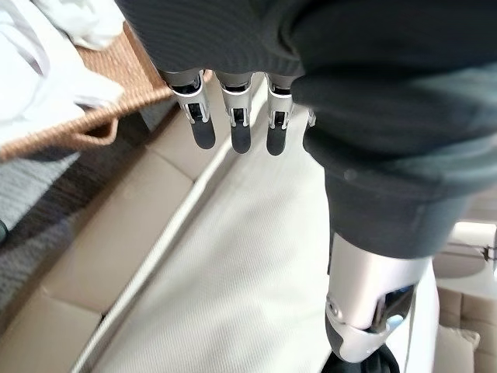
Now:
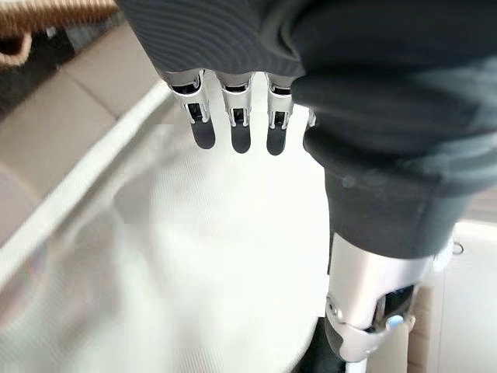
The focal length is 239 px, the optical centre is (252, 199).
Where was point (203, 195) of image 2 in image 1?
[283, 251]
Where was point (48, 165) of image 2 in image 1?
[147, 233]
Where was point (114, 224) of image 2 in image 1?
[210, 286]
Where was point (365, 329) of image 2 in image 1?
on the gripper
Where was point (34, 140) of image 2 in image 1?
[135, 213]
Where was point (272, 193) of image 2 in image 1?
hidden
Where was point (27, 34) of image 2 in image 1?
[115, 118]
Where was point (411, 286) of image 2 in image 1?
on the gripper
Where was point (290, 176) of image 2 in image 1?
hidden
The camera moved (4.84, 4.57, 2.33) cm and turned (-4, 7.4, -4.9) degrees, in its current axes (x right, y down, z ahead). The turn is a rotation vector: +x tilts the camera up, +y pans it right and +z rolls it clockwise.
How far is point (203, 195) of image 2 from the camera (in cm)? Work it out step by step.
Match in image 1: (283, 251)
Lens distortion: small
With the camera's turn undone = (283, 251) rotated by (4, -7.4, 4.9) degrees = (248, 235)
Parallax in x = 248 - 203 = 45 px
Pixels from centre = 248 - 252 = -4 px
Depth = (focal length * move right - pixels from centre * move ahead) / parallax = (239 * 4.84 - (-4) * 2.33) / 45 = (1156.76 - (-9.32)) / 45 = 1166.08 / 45 = 25.9 cm
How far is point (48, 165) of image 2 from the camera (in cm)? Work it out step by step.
Match in image 1: (147, 233)
Lens distortion: small
With the camera's turn undone = (147, 233) rotated by (4, -7.4, 4.9) degrees = (107, 207)
Parallax in x = 107 - 48 = 59 px
Pixels from centre = 107 - 252 = -145 px
Depth = (focal length * move right - pixels from centre * move ahead) / parallax = (239 * 4.84 - (-145) * 2.33) / 59 = (1156.76 - (-337.85)) / 59 = 1494.61 / 59 = 25.3 cm
